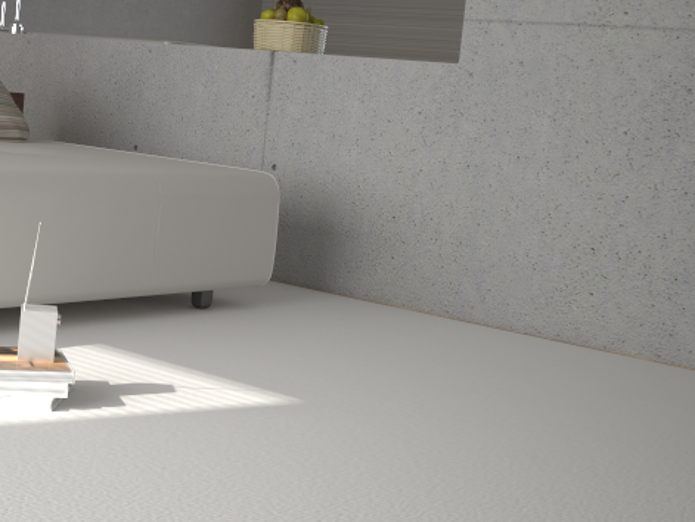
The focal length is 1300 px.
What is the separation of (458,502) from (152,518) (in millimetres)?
693

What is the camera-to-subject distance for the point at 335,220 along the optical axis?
560 centimetres

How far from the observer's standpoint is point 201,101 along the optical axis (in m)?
6.00

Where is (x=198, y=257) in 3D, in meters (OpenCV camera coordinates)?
(-0.53, -0.01, 4.63)

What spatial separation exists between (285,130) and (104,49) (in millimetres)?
1212

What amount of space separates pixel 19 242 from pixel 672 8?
245 centimetres

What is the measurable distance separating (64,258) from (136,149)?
2244 mm

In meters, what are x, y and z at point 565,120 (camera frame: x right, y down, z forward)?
(0.81, -0.53, 4.98)

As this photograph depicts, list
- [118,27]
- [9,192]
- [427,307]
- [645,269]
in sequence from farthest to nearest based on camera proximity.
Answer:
[118,27] > [427,307] > [645,269] > [9,192]

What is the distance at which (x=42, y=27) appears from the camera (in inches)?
354

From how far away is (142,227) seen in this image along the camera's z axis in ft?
14.3

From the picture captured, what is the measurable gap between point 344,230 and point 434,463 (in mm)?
2560

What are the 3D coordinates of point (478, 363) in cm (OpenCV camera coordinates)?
(43, 34, 439)

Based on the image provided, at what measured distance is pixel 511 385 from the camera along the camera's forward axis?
4.09 metres

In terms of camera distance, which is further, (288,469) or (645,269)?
(645,269)

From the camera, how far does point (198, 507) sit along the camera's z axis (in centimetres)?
256

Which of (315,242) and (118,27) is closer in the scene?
(315,242)

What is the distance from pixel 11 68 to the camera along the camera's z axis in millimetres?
6743

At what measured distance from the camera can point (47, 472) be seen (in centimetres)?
266

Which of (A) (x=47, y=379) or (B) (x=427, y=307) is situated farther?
(B) (x=427, y=307)

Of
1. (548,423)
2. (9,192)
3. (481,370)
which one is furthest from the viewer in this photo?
(481,370)

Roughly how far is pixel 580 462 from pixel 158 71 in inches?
138

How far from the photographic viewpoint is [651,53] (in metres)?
4.78
